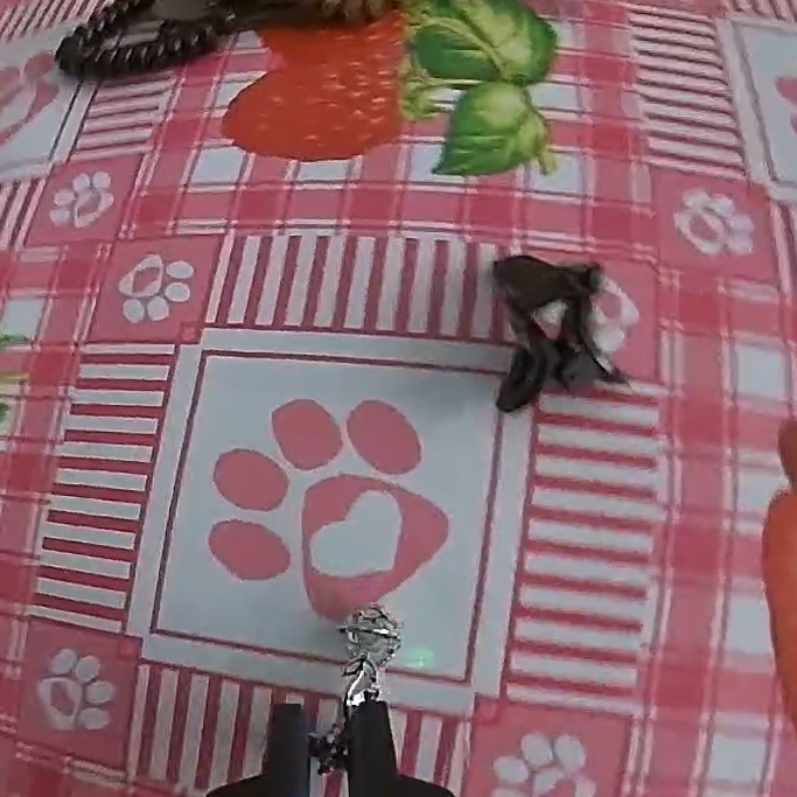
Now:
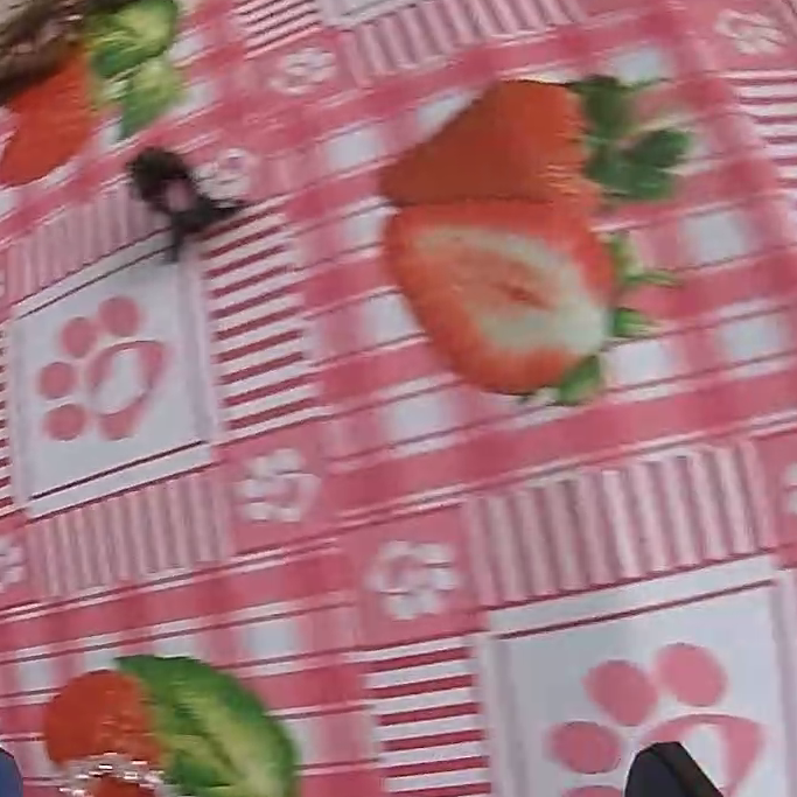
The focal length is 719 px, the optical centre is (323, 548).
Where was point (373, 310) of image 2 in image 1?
[732, 606]
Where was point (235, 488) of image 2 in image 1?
[489, 761]
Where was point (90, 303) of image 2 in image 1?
[338, 392]
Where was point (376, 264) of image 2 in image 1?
[752, 546]
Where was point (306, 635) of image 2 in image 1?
out of view
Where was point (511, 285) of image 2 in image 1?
out of view
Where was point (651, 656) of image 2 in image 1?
out of view
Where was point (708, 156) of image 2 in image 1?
out of view
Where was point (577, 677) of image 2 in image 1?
out of view
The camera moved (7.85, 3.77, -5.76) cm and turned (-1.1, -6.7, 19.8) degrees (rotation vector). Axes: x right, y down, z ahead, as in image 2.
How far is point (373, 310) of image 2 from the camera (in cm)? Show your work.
Match in image 1: (732, 606)
Lens distortion: too large to triangulate
Estimated depth ≈ 16.8 cm
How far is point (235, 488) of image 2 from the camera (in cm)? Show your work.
Match in image 1: (489, 761)
Lens distortion: too large to triangulate
Estimated depth ≈ 18.0 cm
